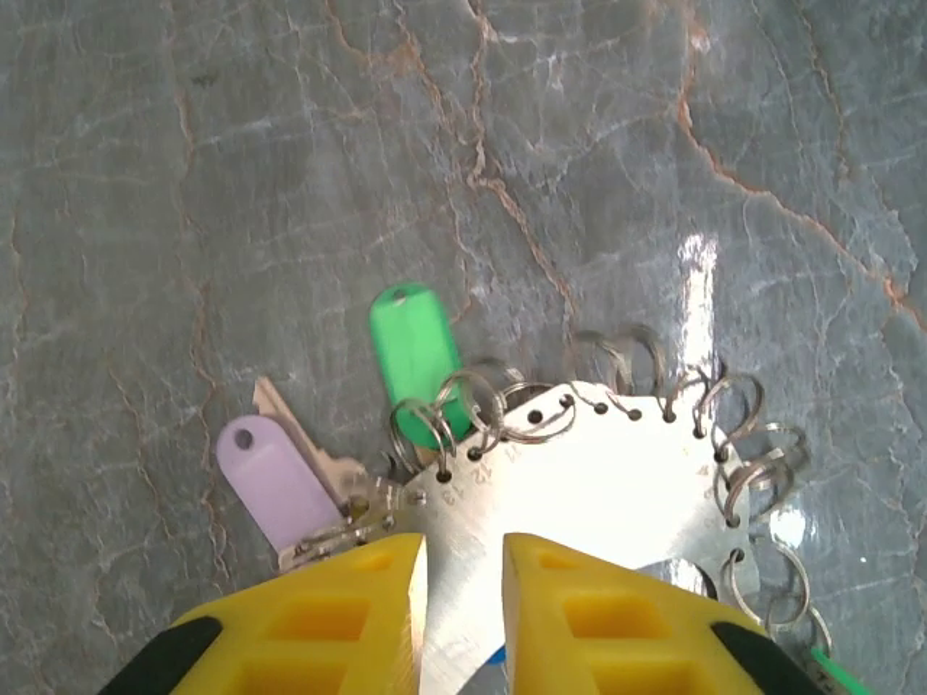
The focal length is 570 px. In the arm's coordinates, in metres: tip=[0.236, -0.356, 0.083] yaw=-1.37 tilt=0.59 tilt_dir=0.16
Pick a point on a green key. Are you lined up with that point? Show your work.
Green key: at (413, 346)
Spot straight below the gripper: (461, 509)
Gap right in the image ~ -0.013 m
Gap up in the image ~ 0.045 m
Image right, in the arm's axes = (cos(yaw), sin(yaw)) = (cos(-1.37), sin(-1.37)) = (0.199, -0.980)
Image up, in the arm's axes = (-sin(yaw), cos(yaw)) = (0.980, 0.199)
Move = gap right * image right + gap up * image up = -0.013 * (0.199, -0.980) + 0.045 * (0.980, 0.199) = (0.042, 0.022) m
Goal = tip + move = (0.236, -0.356) + (0.042, 0.022) = (0.278, -0.334) m
Distance to move = sqrt(0.042**2 + 0.022**2) = 0.047 m
Lined up (within 0.02 m)? 0.047 >= 0.02, so no
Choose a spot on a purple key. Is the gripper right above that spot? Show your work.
Purple key: at (275, 485)
Spot straight below the gripper: (461, 509)
Gap right in the image ~ -0.052 m
Gap up in the image ~ 0.006 m
Image right, in the arm's axes = (cos(yaw), sin(yaw)) = (cos(-1.37), sin(-1.37)) = (0.199, -0.980)
Image up, in the arm's axes = (-sin(yaw), cos(yaw)) = (0.980, 0.199)
Move = gap right * image right + gap up * image up = -0.052 * (0.199, -0.980) + 0.006 * (0.980, 0.199) = (-0.004, 0.052) m
Goal = tip + move = (0.236, -0.356) + (-0.004, 0.052) = (0.232, -0.304) m
Distance to move = sqrt((-0.004)**2 + 0.052**2) = 0.052 m
Lined up (within 0.02 m)? 0.052 >= 0.02, so no
